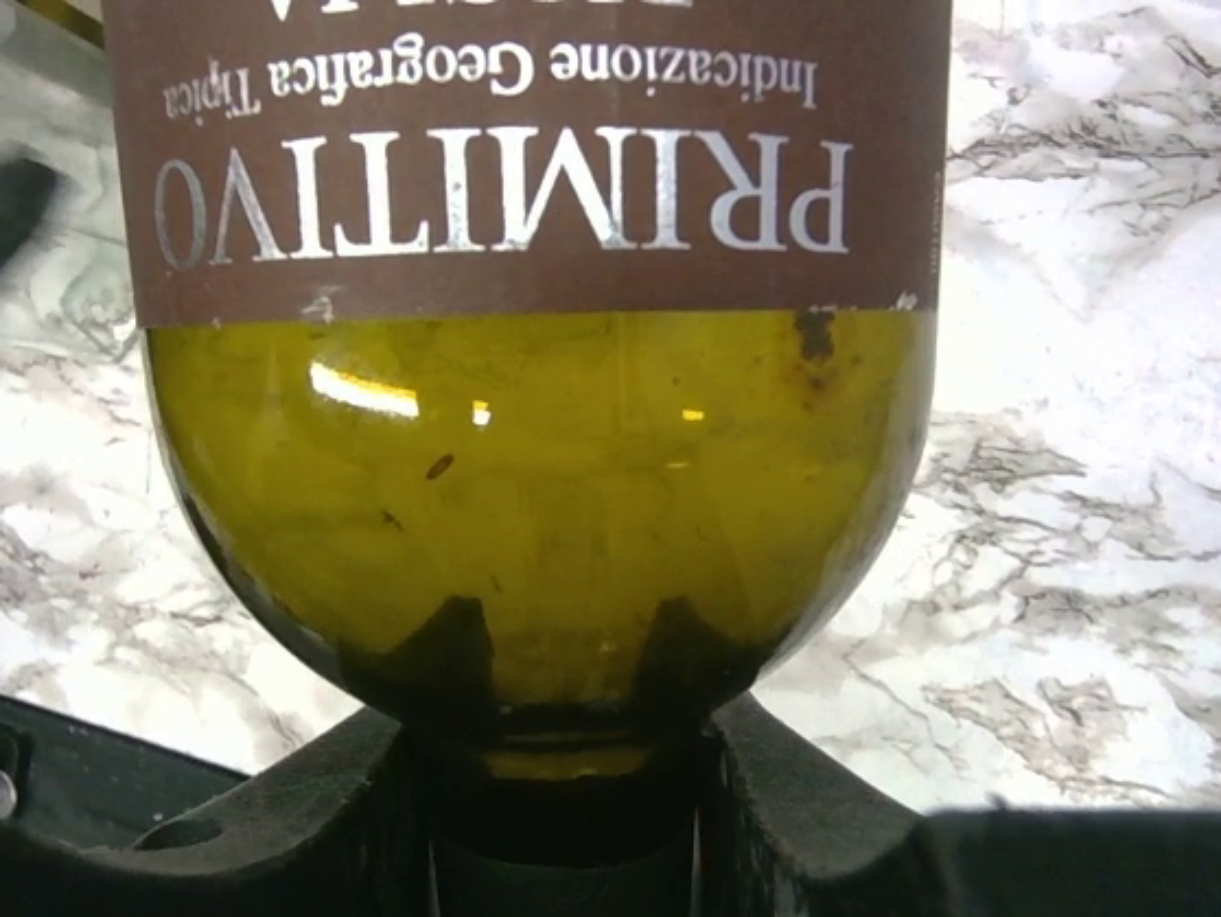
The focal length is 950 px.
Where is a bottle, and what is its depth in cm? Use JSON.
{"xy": [535, 228], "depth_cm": 7.2}
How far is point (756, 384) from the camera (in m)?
0.079
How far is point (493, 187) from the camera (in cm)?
7.1
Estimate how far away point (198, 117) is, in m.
0.077
